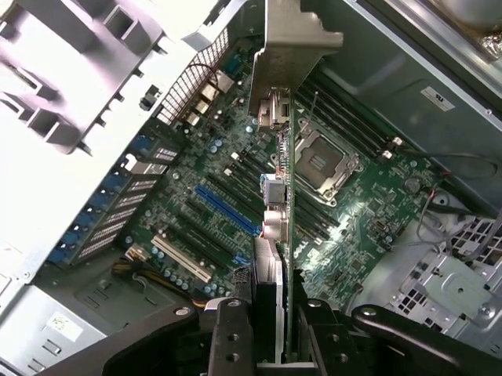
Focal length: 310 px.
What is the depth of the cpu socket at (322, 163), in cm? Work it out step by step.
Physical size ≈ 6.2 cm
Edge pixels: (309, 186), (334, 143)
Size in pixels = √((334 − 309)² + (186 − 143)²) = 50 px
Depth = focal length × physical size ÷ size in pixels = 310 × 6.2 ÷ 50 = 38.4 cm
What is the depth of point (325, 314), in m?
0.108
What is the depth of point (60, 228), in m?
0.236
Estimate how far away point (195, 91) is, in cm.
33.8
